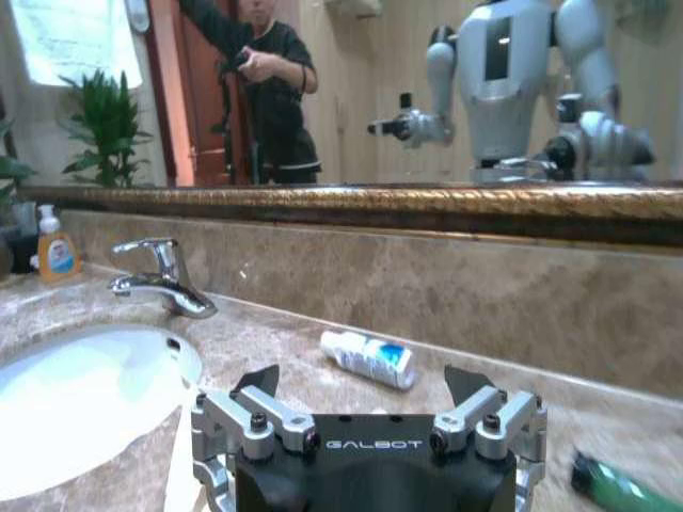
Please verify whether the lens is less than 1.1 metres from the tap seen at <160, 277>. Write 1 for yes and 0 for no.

1

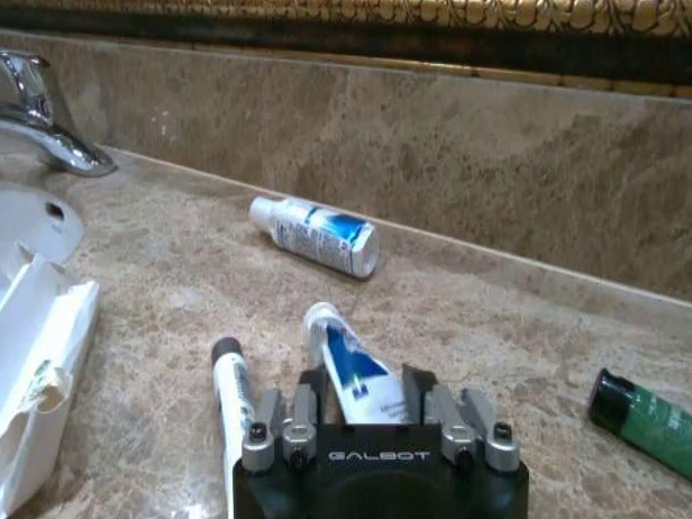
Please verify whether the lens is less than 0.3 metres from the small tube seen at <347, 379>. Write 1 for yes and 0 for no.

1

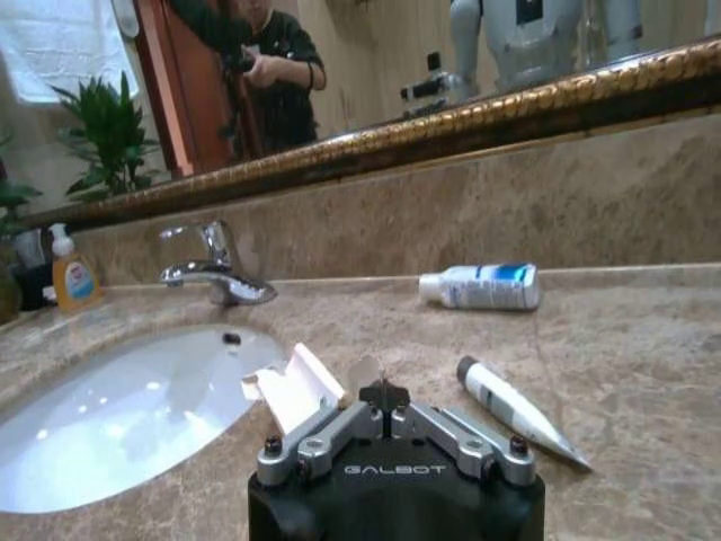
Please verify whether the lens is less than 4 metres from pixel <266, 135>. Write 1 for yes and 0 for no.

1

